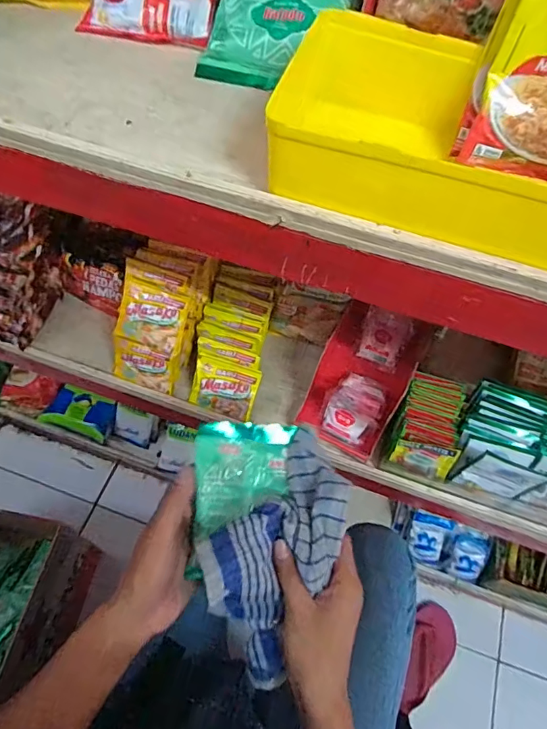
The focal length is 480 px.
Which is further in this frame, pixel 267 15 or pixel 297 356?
pixel 297 356

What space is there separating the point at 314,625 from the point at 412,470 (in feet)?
0.805

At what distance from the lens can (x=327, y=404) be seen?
2.061 feet

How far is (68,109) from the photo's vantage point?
35.0cm

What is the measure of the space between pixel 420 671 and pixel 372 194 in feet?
3.092

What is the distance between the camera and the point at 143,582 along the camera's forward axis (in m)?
0.403

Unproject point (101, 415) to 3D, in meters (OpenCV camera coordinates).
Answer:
(-0.370, 0.110, 1.026)

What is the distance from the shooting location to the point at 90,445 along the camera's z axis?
1.092 meters

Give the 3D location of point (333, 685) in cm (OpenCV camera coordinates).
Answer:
(5.1, 26.9, 39.9)

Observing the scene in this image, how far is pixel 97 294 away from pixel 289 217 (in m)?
0.480

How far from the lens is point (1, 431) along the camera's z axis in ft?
3.642

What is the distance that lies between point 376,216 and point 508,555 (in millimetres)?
821

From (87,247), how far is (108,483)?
0.604 meters

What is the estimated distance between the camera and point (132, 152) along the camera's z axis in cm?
32.4

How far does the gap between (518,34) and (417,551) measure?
880 millimetres

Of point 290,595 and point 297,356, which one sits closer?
point 290,595

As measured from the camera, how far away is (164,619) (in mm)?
417

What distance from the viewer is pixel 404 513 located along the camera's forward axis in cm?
96.8

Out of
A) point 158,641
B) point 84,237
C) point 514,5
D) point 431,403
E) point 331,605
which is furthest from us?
point 84,237

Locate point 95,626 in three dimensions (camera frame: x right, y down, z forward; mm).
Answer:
(-148, 218, 396)

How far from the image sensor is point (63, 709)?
1.239 feet

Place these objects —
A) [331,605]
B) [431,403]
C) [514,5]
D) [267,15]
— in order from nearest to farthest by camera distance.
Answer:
1. [514,5]
2. [267,15]
3. [331,605]
4. [431,403]

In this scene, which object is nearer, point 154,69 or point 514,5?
point 514,5
